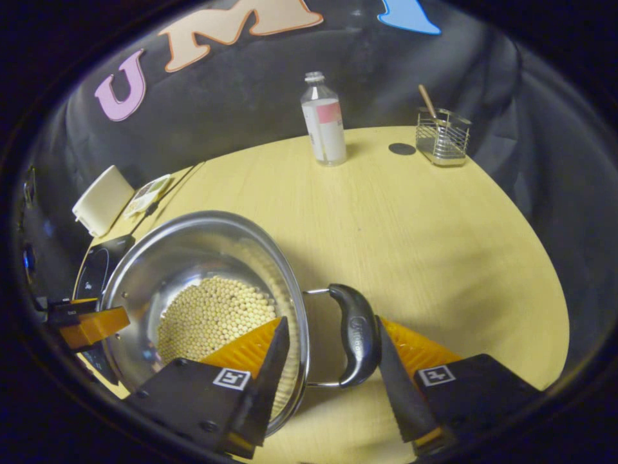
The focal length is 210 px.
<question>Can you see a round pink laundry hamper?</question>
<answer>Nope</answer>
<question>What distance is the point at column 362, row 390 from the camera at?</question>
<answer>The point at column 362, row 390 sits about 12.7cm away.</answer>
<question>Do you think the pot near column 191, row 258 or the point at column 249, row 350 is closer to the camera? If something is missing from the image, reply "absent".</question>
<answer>The point at column 249, row 350, I think.</answer>
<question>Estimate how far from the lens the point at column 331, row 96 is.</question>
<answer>Maybe 25.5cm.</answer>
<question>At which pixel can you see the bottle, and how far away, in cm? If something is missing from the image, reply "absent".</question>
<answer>column 323, row 119, 27.9cm</answer>
